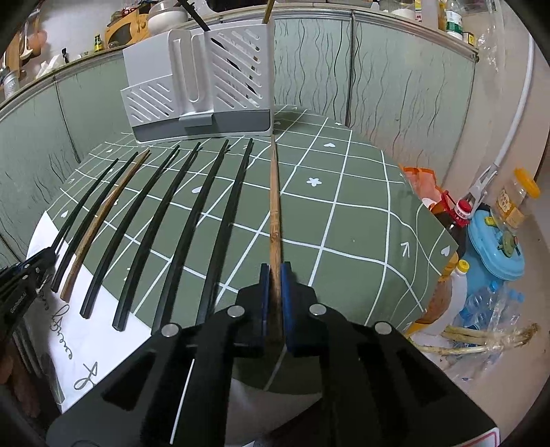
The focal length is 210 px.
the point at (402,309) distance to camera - 14.5 cm
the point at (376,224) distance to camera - 15.7 cm
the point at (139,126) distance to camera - 27.4 cm
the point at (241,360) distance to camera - 9.2 cm
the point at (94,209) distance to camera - 18.3 cm
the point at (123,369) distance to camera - 4.2 cm
